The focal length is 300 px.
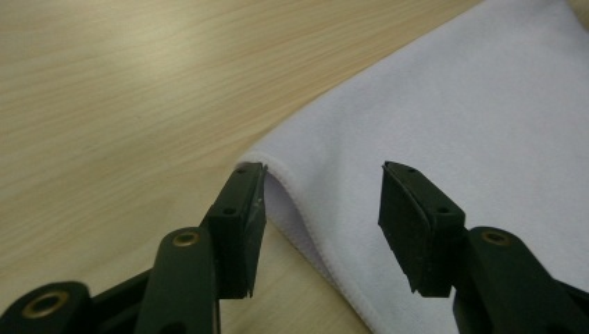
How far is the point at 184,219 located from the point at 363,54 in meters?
0.183

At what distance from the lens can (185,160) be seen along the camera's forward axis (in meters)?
0.163

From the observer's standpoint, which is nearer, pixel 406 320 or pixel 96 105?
pixel 406 320

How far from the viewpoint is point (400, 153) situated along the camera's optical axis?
0.184 meters

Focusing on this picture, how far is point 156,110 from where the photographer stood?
0.176 m

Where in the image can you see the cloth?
(278, 173)

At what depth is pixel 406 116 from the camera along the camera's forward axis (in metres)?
0.201

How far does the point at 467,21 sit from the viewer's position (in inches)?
10.34

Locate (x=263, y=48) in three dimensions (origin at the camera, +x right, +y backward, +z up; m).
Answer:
(-0.023, -0.223, 0.088)

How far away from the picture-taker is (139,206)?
145 mm

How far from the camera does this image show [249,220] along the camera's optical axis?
0.266ft

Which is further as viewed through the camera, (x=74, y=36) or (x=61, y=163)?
(x=74, y=36)

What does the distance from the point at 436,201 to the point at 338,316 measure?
83 millimetres

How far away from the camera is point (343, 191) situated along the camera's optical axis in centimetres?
16.2

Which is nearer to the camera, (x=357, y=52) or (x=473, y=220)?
(x=473, y=220)

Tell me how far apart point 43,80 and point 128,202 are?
0.323ft

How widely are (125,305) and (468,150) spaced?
0.207 m

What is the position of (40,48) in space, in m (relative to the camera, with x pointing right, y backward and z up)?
(-0.158, -0.186, 0.074)
